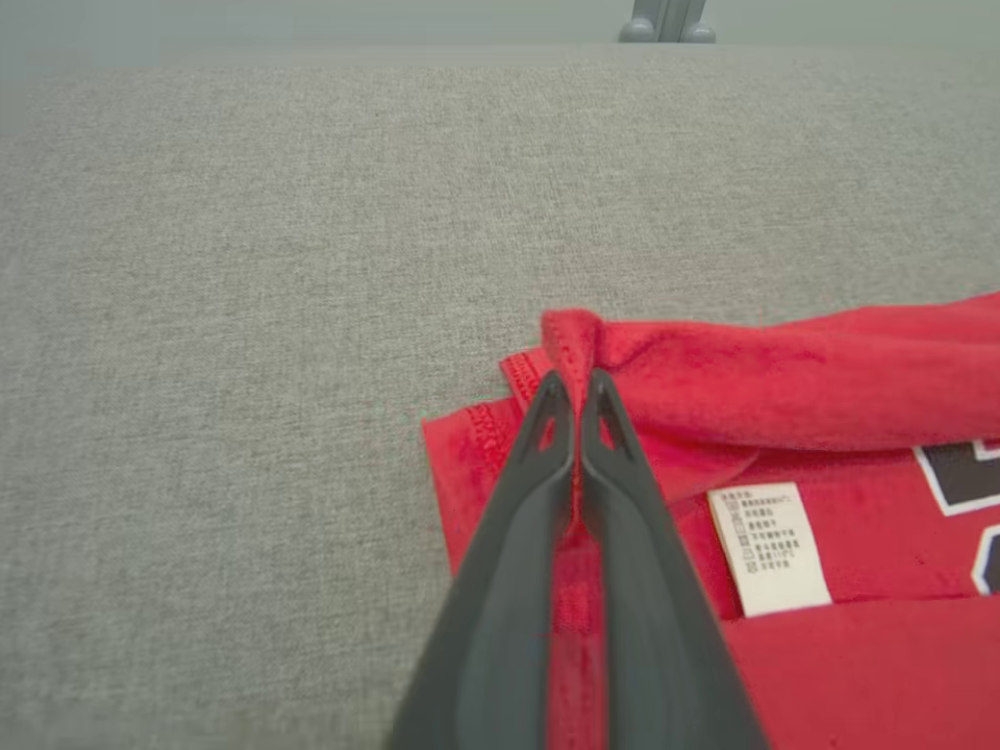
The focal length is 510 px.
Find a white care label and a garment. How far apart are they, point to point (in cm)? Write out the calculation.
White care label: at (760, 519), depth ≈ 13.8 cm
Garment: at (863, 404), depth ≈ 14.3 cm
Gap across the image ≈ 4.3 cm
Depth gap = 14.3 − 13.8 = 0.5 cm
Distance = √(gap across the image² + depth gap²) = √(4.3² + 0.5²) = 4.3 cm
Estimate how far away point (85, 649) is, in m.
0.115
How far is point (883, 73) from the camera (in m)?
0.287
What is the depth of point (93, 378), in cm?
15.0
